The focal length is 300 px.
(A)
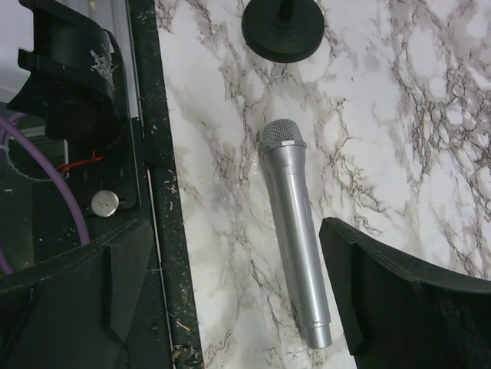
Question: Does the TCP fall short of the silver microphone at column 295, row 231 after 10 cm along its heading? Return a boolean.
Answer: False

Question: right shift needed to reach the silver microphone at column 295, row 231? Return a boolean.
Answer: True

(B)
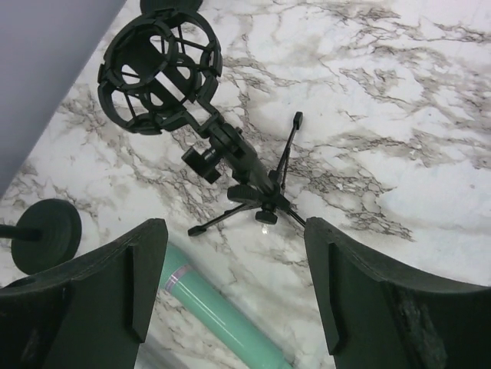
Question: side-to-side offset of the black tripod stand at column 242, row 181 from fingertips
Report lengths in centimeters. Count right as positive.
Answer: 0.3

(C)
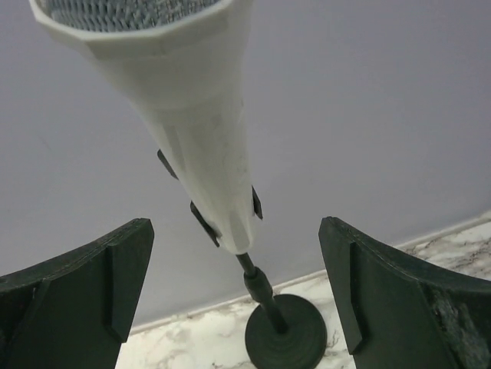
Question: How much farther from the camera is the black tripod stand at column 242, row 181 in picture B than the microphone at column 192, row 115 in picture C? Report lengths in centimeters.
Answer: 12.6

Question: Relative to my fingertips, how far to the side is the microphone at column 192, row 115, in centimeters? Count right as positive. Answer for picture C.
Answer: -0.9

